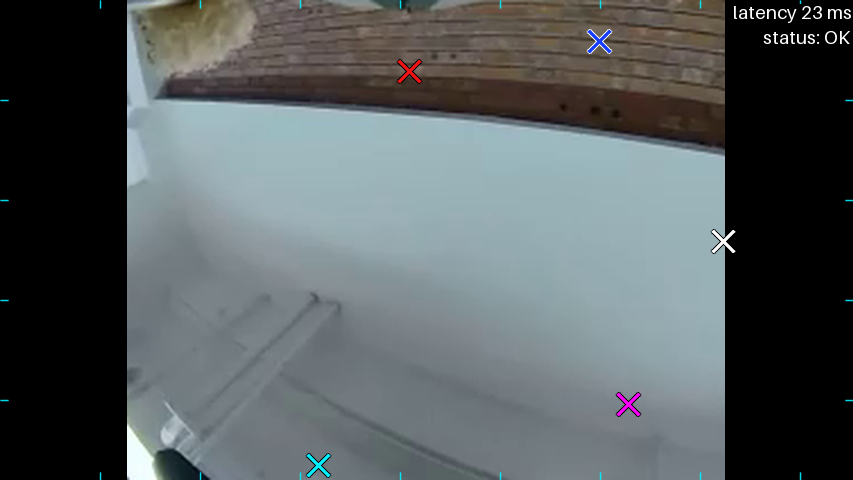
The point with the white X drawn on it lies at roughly 105 cm from the camera.
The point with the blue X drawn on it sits 100 cm from the camera.
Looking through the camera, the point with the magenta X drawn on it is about 167 cm away.
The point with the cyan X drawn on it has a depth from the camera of 197 cm.
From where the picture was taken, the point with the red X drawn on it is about 138 cm away.
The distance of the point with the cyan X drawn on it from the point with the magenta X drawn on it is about 183 cm.
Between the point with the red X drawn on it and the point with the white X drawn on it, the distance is 144 cm.
